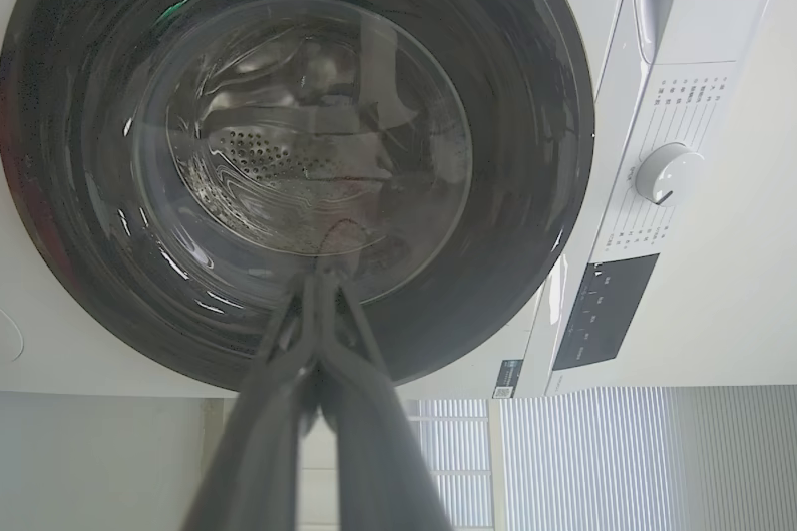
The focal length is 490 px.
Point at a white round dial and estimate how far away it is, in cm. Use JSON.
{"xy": [668, 175], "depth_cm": 44.1}
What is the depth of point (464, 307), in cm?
48.4
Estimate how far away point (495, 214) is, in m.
0.44
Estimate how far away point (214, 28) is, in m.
0.40
